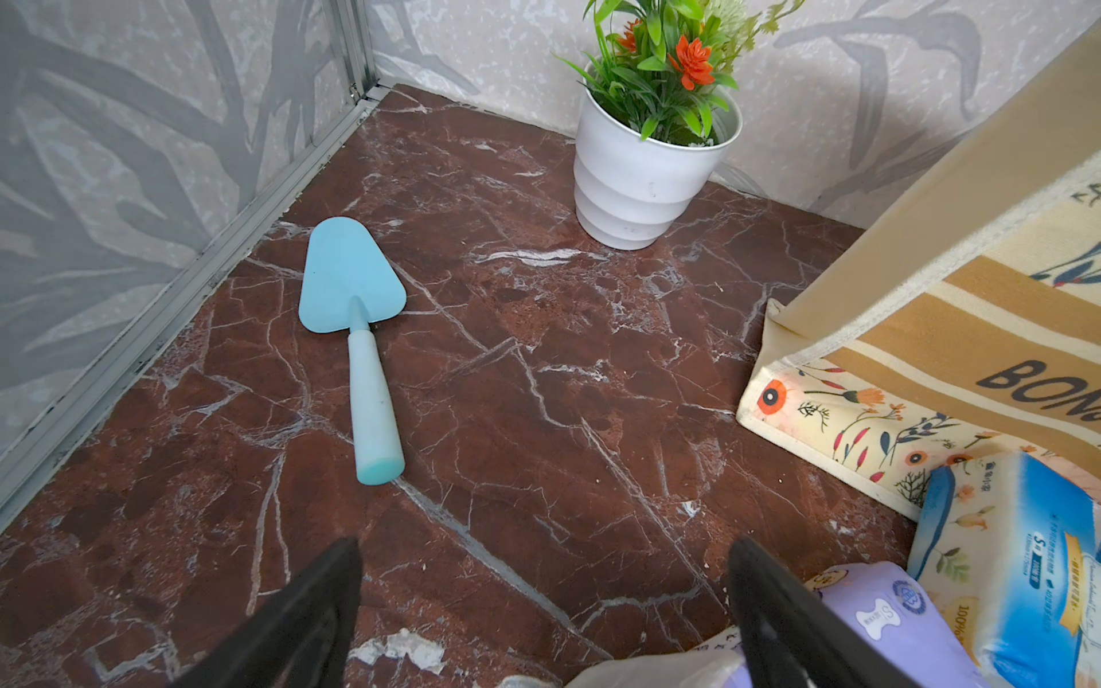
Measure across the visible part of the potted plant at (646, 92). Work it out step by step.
Actual size ≈ 13.0 cm
Edge pixels: (589, 64), (735, 137)
Size in pixels = √((735 - 589)² + (137 - 64)²) = 163 px
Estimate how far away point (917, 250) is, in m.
0.196
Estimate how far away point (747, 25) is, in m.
0.274
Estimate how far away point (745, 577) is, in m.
0.086
